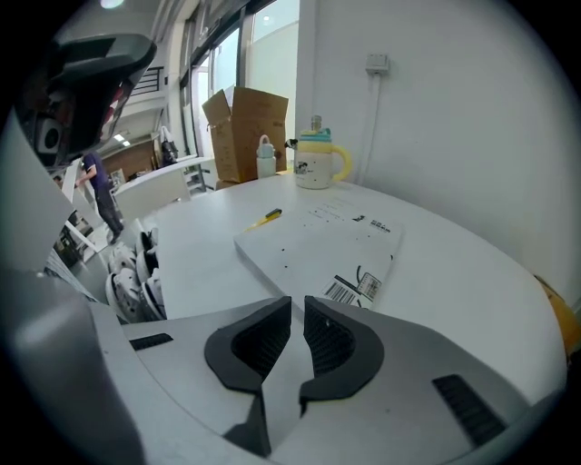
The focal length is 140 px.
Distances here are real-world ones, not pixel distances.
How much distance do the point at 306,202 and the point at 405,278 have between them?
0.848 ft

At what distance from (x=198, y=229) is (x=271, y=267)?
19.2cm

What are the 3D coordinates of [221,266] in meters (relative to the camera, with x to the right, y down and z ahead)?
(-0.098, 0.049, 0.170)

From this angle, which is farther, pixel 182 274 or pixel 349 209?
pixel 349 209

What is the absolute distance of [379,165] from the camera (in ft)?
1.530

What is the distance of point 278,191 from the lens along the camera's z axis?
0.402 metres

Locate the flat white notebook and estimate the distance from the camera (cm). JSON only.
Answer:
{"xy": [318, 240], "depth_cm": 19.2}

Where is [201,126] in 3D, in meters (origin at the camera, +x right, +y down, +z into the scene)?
(-1.681, -1.871, 1.829)

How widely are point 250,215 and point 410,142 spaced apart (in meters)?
0.588

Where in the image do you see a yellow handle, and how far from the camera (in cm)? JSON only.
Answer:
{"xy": [346, 163], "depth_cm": 36.4}

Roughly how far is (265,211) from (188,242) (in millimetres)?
166

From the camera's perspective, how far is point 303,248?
0.586 feet

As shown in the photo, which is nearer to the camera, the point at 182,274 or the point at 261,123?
the point at 182,274

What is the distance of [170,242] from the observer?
0.205m

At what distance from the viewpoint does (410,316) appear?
0.353 ft

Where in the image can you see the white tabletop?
(473, 272)

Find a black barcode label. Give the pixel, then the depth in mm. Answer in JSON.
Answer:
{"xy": [342, 291], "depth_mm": 126}

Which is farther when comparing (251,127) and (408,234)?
(251,127)

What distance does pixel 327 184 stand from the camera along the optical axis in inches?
16.12

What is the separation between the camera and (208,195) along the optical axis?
0.387 metres

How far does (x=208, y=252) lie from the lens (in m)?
0.190
